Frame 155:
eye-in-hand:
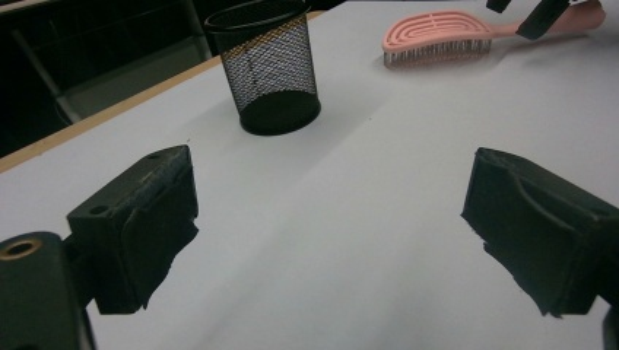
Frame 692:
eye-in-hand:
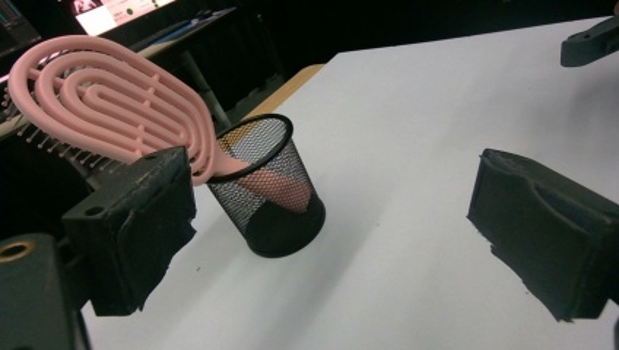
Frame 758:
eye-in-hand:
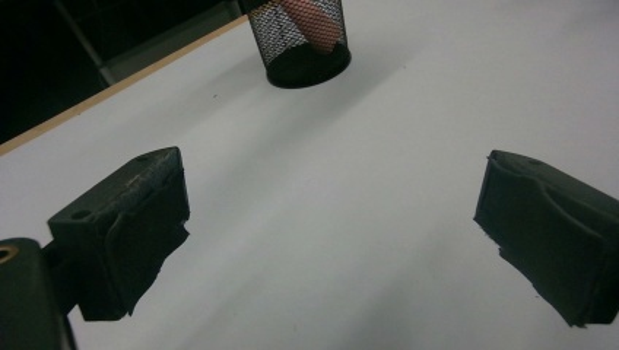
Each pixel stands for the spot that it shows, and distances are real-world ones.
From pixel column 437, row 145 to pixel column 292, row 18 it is 14.9 centimeters.
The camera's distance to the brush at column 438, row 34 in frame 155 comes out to 35.2 centimeters.
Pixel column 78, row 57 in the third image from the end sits 140.6 centimeters from the camera.
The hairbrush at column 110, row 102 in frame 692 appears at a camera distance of 17.7 centimeters.
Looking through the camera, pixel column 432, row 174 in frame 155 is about 22.4 centimeters away.
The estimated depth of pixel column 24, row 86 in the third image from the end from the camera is 126.2 centimeters.
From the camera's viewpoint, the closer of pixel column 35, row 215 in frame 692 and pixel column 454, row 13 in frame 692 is pixel column 454, row 13 in frame 692.
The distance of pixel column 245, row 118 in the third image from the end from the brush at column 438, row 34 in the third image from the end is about 23.5 centimeters.
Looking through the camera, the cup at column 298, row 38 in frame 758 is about 25.9 centimeters away.
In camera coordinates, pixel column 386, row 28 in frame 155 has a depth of 48.5 centimeters.
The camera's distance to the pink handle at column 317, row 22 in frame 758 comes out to 25.0 centimeters.
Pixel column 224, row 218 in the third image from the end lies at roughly 22.2 centimeters from the camera.
